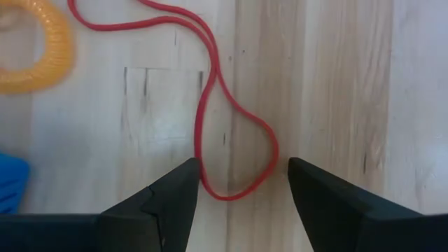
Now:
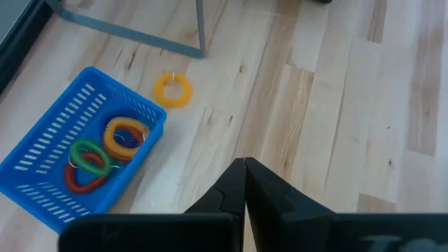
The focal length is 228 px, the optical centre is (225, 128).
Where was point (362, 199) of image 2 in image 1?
out of view
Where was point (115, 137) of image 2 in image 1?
out of view
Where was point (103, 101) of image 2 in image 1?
out of view
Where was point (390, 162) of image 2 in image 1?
out of view
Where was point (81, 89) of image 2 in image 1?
out of view
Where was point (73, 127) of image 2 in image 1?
out of view
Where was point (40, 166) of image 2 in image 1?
out of view
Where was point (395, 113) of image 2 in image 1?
out of view
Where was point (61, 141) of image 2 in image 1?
out of view
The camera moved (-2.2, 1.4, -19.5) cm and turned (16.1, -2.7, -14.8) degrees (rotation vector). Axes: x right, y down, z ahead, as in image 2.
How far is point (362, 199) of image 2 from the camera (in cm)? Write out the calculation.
Match in image 1: out of view, so can't triangulate
Depth ≈ 27.8 cm
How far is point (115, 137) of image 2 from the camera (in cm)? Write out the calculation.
Match in image 1: out of view, so can't triangulate
Depth ≈ 27.8 cm
